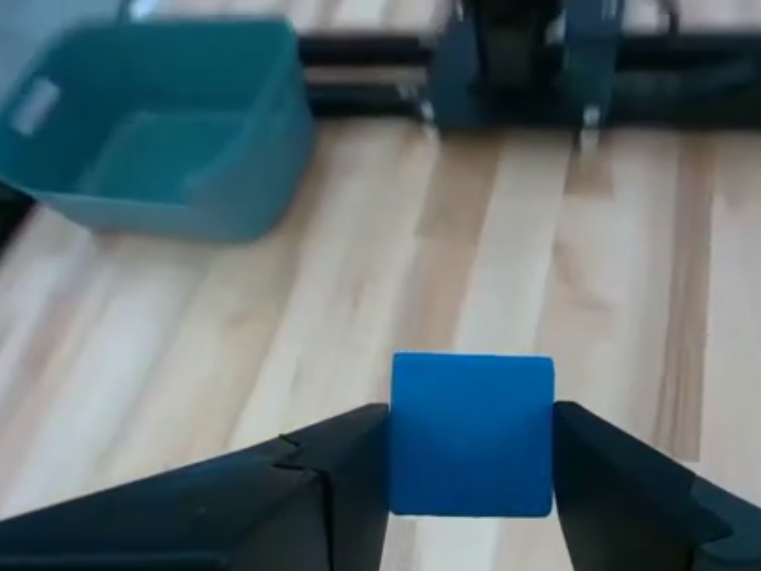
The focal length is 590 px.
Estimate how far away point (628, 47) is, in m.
0.388
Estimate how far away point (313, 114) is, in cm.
44.2
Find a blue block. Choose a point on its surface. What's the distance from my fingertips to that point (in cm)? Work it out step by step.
Where the fingertips would meet: at (468, 434), depth: about 11.0 cm
Blue block: at (470, 427), depth: about 10.7 cm
Forward = object depth - fingertip depth = 10.7 - 11.0 = -0.3 cm
Right of the fingertips: about 0.0 cm
Down from the fingertips: about -0.2 cm
Distance = sqrt(forward^2 + right^2 + down^2) = sqrt((-0.3)^2 + 0.0^2 + (-0.2)^2) = 0.4 cm
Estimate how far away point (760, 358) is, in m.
0.296
